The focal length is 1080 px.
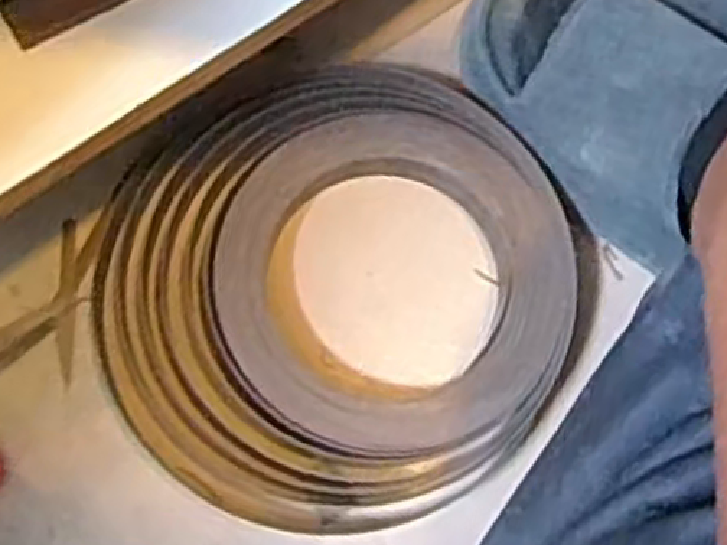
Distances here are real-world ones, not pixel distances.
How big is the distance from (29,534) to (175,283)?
0.147 meters

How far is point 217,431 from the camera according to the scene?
56.3 cm

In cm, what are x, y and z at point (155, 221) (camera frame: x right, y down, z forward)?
(-11.4, -2.8, 58.6)

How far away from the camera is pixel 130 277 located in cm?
58.0

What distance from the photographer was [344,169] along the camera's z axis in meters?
0.592

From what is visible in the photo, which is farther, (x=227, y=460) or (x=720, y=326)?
(x=227, y=460)

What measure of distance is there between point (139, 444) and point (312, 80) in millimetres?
217

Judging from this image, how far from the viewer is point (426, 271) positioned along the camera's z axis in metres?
0.616

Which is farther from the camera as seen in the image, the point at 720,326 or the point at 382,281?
the point at 382,281

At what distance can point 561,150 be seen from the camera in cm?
57.7

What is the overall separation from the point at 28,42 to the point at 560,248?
0.948ft

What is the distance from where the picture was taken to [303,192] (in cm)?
58.6

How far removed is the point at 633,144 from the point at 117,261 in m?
0.280

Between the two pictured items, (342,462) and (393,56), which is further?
(393,56)

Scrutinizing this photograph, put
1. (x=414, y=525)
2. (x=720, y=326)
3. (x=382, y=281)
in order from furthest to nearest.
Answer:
(x=382, y=281) > (x=414, y=525) > (x=720, y=326)

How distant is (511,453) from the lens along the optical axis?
553mm

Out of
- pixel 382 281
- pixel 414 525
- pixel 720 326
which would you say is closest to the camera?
pixel 720 326

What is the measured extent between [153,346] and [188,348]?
0.019 m

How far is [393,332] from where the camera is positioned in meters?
0.599

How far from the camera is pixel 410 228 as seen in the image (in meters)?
0.618

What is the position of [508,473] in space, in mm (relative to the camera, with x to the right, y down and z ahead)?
(73, 101, 552)

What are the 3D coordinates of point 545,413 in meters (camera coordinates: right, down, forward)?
(0.094, 0.072, 0.563)

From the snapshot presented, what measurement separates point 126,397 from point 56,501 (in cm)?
6.2
